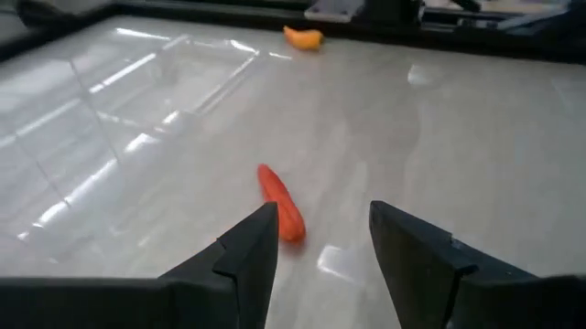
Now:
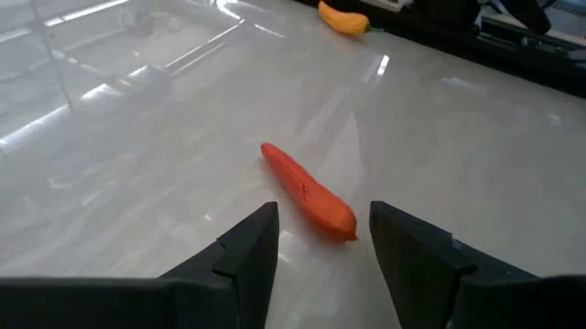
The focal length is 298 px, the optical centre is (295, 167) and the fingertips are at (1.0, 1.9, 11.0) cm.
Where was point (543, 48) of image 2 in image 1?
[475, 25]
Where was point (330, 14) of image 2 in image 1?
[292, 35]
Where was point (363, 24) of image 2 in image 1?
[318, 38]
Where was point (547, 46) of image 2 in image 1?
[479, 21]
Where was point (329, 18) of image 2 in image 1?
[291, 39]
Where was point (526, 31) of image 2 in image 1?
[463, 12]
